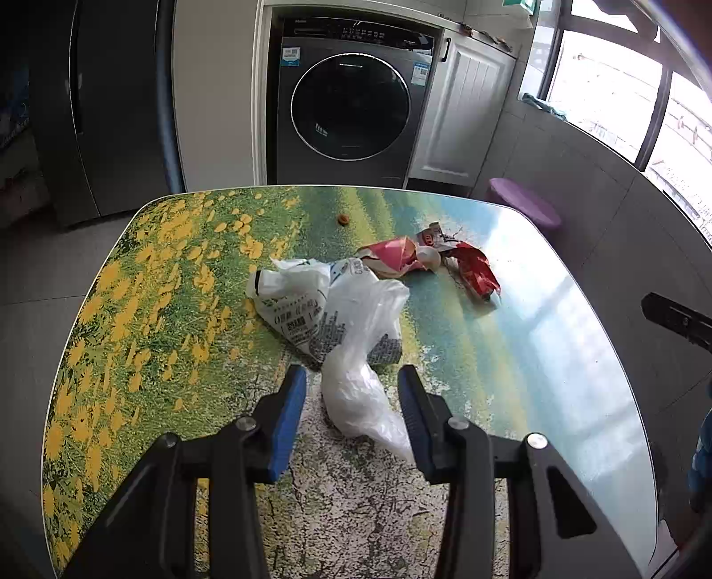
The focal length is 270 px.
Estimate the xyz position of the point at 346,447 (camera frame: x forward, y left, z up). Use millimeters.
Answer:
(143, 3, -85)

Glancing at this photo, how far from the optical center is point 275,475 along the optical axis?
6.3 centimetres

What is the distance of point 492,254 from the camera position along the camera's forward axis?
0.933ft

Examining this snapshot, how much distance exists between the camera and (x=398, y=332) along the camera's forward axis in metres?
0.17

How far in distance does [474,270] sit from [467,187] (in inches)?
52.41

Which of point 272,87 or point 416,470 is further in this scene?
point 272,87

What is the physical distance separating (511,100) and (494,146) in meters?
0.28

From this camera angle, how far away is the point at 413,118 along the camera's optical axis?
0.95m

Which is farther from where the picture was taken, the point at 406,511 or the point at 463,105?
the point at 463,105

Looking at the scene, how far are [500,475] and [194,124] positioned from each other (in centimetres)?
117.7

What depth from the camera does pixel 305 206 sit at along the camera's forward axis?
29.4 centimetres

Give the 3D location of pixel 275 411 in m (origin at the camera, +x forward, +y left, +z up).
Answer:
(0.084, 0.026, -0.037)

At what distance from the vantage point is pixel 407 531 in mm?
110

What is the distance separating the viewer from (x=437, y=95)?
0.89 m

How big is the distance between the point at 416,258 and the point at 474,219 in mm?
168

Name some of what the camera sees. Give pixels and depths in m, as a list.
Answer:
- crumpled white printed plastic bag [329, 312]: 0.164 m
- crushed pink carton [392, 258]: 0.215 m
- table [134, 312]: 0.178 m

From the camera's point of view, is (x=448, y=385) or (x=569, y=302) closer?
(x=448, y=385)

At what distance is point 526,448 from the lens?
0.06 meters
